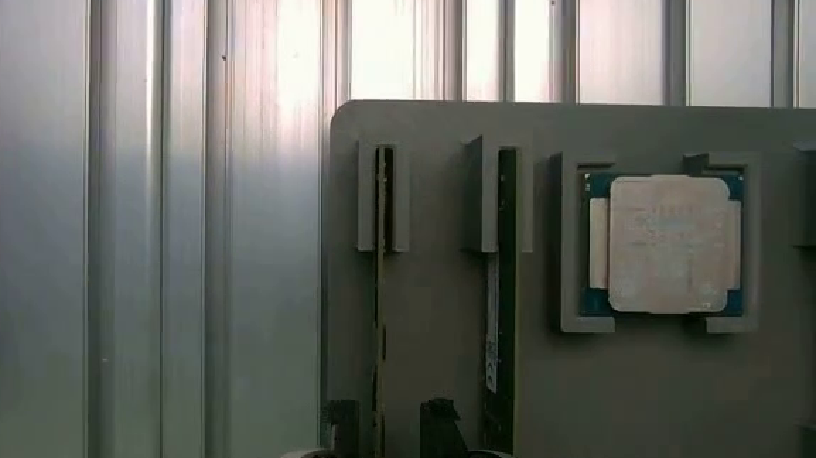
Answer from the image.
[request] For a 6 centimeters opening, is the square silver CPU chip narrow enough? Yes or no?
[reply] yes
